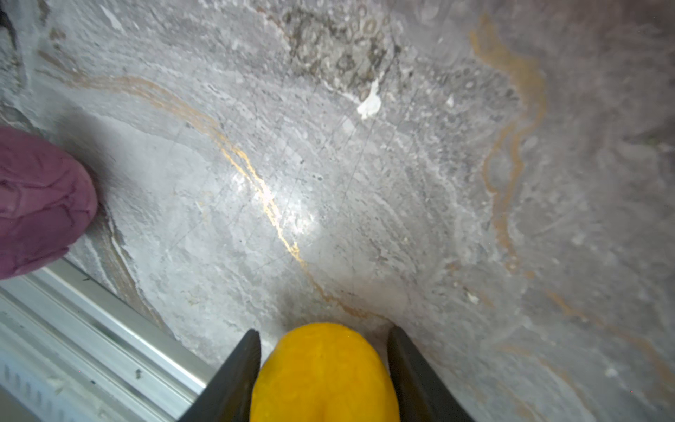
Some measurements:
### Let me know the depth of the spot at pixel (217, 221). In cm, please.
Around 10.6 centimetres.

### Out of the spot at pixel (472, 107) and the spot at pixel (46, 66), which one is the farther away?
The spot at pixel (46, 66) is further away.

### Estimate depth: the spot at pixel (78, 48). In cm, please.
The camera is 10.5 centimetres from the spot at pixel (78, 48).

